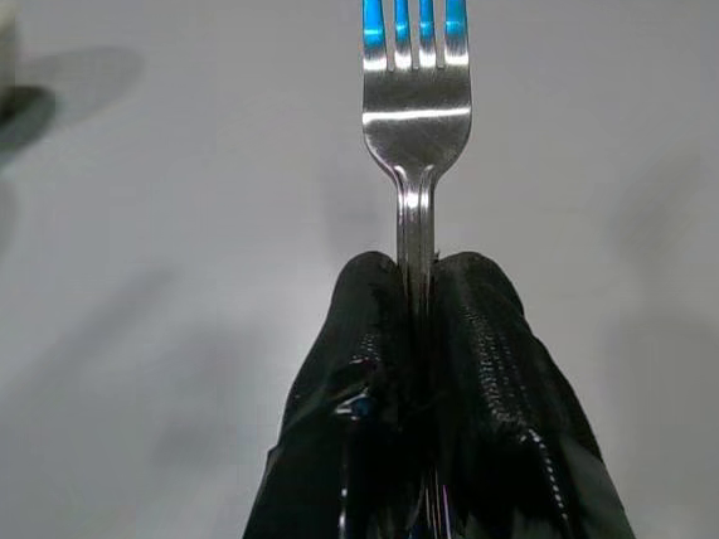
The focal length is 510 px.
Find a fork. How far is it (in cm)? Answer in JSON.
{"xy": [416, 117], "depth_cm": 11.2}
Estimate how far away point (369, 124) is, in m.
0.11
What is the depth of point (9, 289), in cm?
23.3
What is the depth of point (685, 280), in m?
0.18
